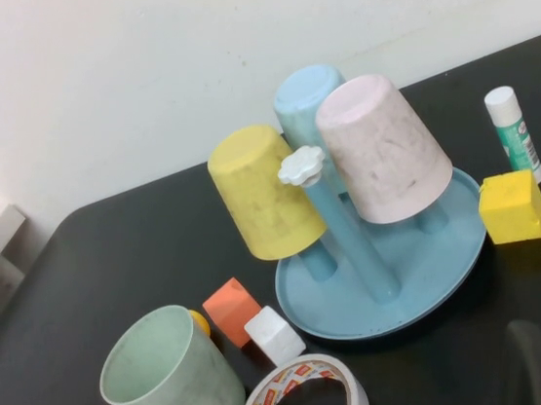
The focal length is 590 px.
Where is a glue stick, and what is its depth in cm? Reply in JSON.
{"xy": [501, 100], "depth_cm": 38.5}
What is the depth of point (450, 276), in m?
0.39
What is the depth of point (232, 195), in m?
0.38
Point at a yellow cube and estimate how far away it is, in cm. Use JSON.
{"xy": [512, 210], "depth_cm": 37.3}
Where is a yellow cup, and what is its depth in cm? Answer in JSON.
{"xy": [278, 222], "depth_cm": 38.4}
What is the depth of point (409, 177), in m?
0.36
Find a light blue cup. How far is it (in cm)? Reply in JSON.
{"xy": [306, 89], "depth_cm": 40.4}
